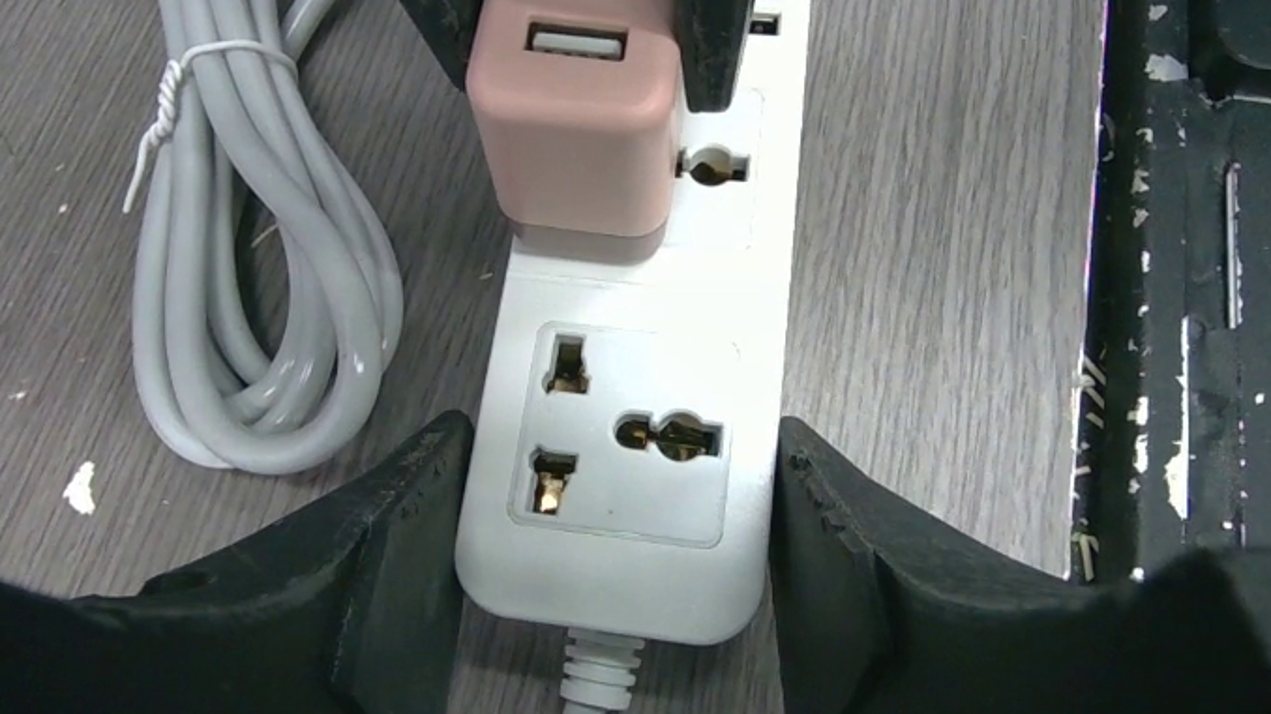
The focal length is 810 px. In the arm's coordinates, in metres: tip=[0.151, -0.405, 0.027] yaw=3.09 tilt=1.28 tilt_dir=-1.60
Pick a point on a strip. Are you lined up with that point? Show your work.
Strip: pixel (630, 430)
Where the gripper would land if it went straight down: (614, 437)
Gap right in the picture: about 0.004 m
Gap up in the picture: about -0.005 m
Picture right, in the arm's axes = (cos(yaw), sin(yaw)) = (cos(3.09), sin(3.09)) = (-0.999, 0.052)
Picture up, in the arm's axes = (-sin(yaw), cos(yaw)) = (-0.052, -0.999)
Move = gap right * picture right + gap up * picture up = 0.004 * (-0.999, 0.052) + (-0.005) * (-0.052, -0.999) = (-0.004, 0.005) m
New position = tip + move = (0.151, -0.405) + (-0.004, 0.005) = (0.147, -0.400) m
Distance to move = sqrt((-0.004)^2 + 0.005^2) = 0.006 m
Lined up (within 0.02 m)? 0.006 < 0.02, so yes
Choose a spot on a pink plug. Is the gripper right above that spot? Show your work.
Pink plug: pixel (574, 92)
Where the gripper would land if it went straight down: (614, 437)
Gap right in the picture: about 0.001 m
Gap up in the picture: about 0.023 m
Picture right, in the arm's axes = (cos(yaw), sin(yaw)) = (cos(3.09), sin(3.09)) = (-0.999, 0.052)
Picture up, in the arm's axes = (-sin(yaw), cos(yaw)) = (-0.052, -0.999)
Move = gap right * picture right + gap up * picture up = 0.001 * (-0.999, 0.052) + 0.023 * (-0.052, -0.999) = (-0.002, -0.023) m
New position = tip + move = (0.151, -0.405) + (-0.002, -0.023) = (0.149, -0.428) m
Distance to move = sqrt((-0.002)^2 + (-0.023)^2) = 0.023 m
Lined up (within 0.02 m)? 0.023 >= 0.02, so no
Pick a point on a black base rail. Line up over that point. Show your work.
Black base rail: pixel (1258, 261)
Where the gripper would land if it went straight down: (614, 437)
Gap right in the picture: about 0.134 m
Gap up in the picture: about 0.038 m
Picture right, in the arm's axes = (cos(yaw), sin(yaw)) = (cos(3.09), sin(3.09)) = (-0.999, 0.052)
Picture up, in the arm's axes = (-sin(yaw), cos(yaw)) = (-0.052, -0.999)
Move = gap right * picture right + gap up * picture up = 0.134 * (-0.999, 0.052) + 0.038 * (-0.052, -0.999) = (-0.136, -0.031) m
New position = tip + move = (0.151, -0.405) + (-0.136, -0.031) = (0.015, -0.436) m
Distance to move = sqrt((-0.136)^2 + (-0.031)^2) = 0.139 m
Lined up before the move (within 0.02 m)? 0.139 >= 0.02, so no
